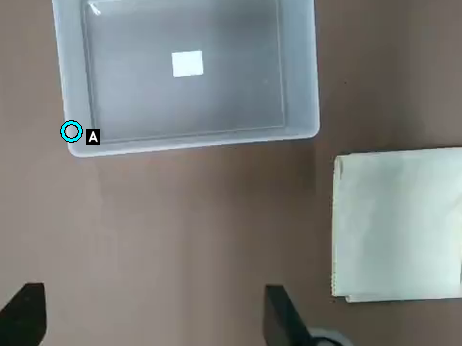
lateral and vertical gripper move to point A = left 13.3 centimeters and up 5.8 centimeters
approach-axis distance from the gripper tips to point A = 33.5 centimeters
